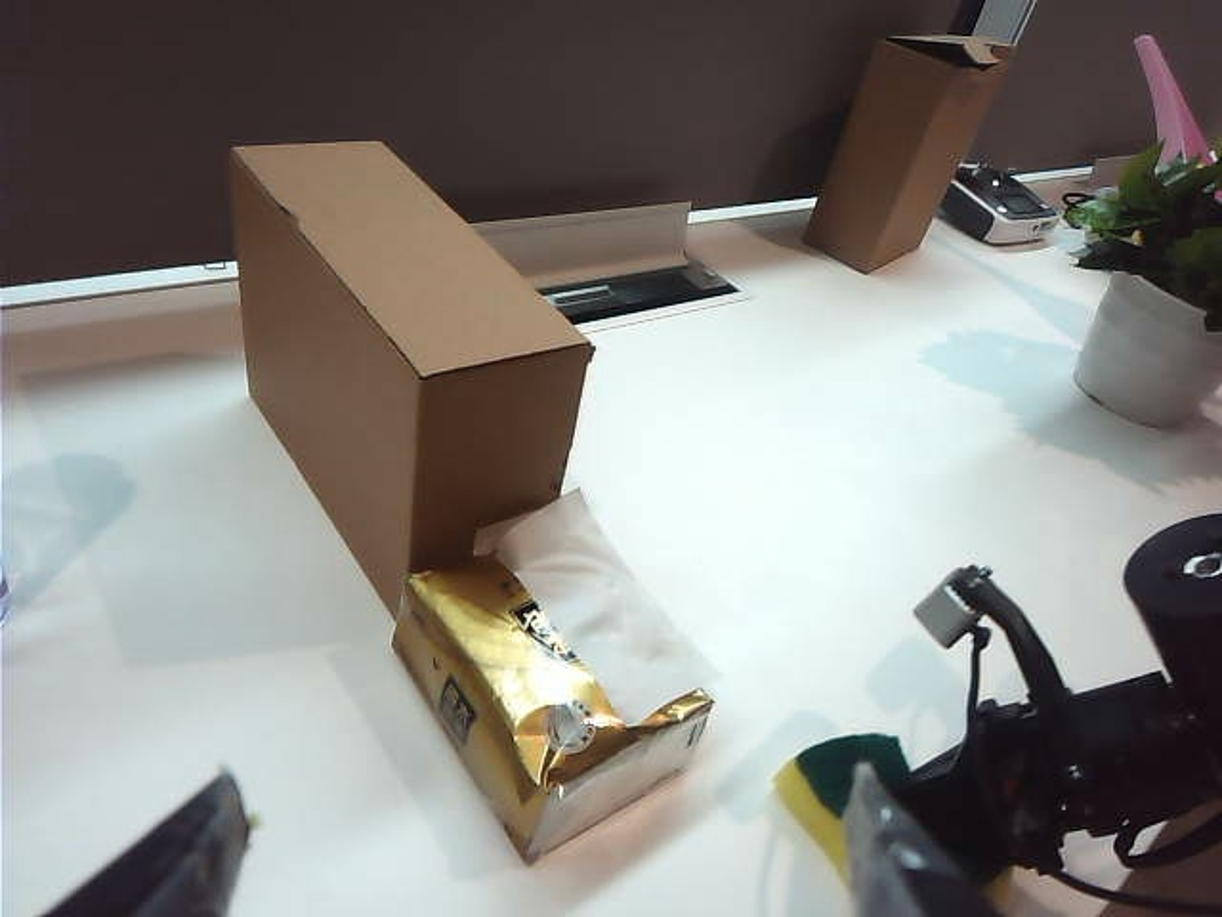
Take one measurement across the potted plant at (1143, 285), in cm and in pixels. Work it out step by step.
Actual size ≈ 26.0 cm
Edges: (1143, 153), (1143, 423)
Size in pixels = 423 - 153 = 270 px
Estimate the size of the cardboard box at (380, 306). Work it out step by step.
Actual size ≈ 25.4 cm
Edges: (277, 146), (513, 514)
Size in pixels = √((513 - 277)² + (514 - 146)²) = 437 px
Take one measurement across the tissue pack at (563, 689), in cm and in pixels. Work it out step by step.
Actual size ≈ 13.7 cm
Edges: (484, 558), (630, 801)
Size in pixels = √((630 - 484)² + (801 - 558)²) = 283 px
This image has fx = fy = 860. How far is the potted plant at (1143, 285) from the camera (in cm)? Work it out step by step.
Distance = focal length × actual size / size in pixels = 860 × 26.0 / 270 = 82.8 cm
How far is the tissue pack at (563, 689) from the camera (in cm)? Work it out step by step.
Distance = focal length × actual size / size in pixels = 860 × 13.7 / 283 = 41.6 cm
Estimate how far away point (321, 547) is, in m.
0.506
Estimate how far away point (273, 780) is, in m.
0.393
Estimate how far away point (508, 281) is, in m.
0.440
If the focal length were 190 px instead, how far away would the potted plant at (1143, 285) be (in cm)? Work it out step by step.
Distance = focal length × actual size / size in pixels = 190 × 26.0 / 270 = 18.3 cm
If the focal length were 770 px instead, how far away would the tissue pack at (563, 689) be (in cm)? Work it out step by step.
Distance = focal length × actual size / size in pixels = 770 × 13.7 / 283 = 37.3 cm
